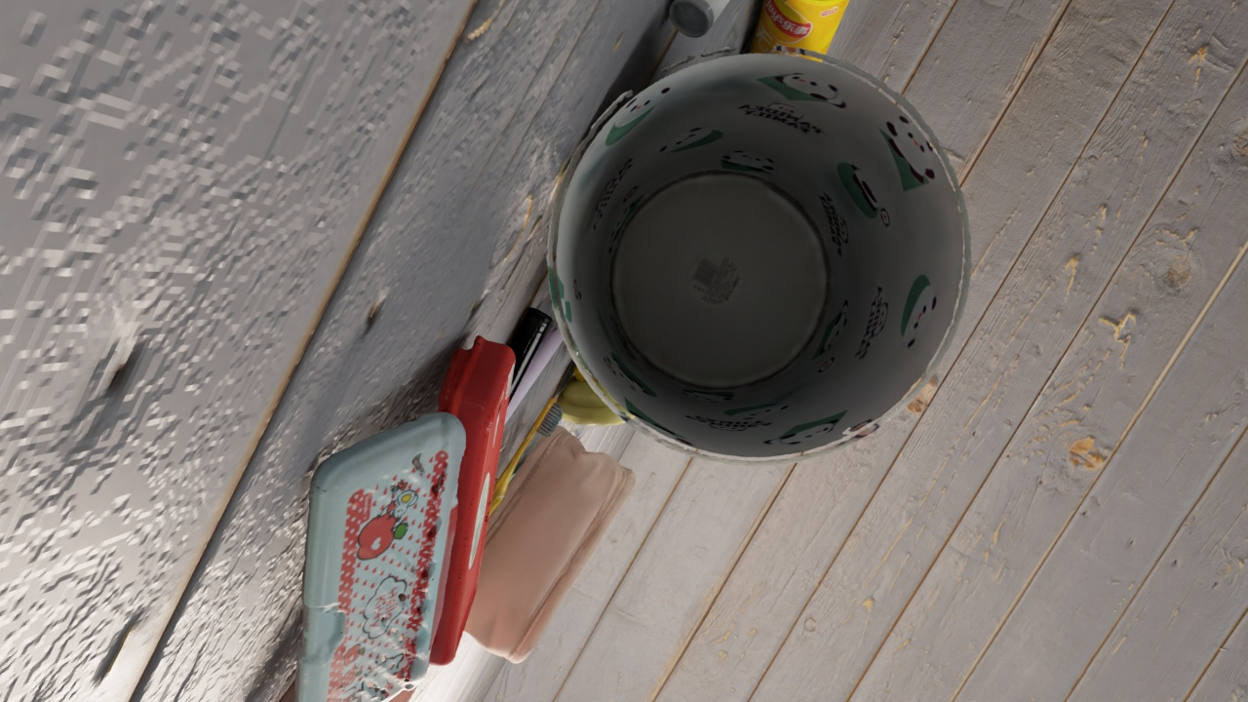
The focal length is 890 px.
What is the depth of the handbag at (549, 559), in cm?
83.5
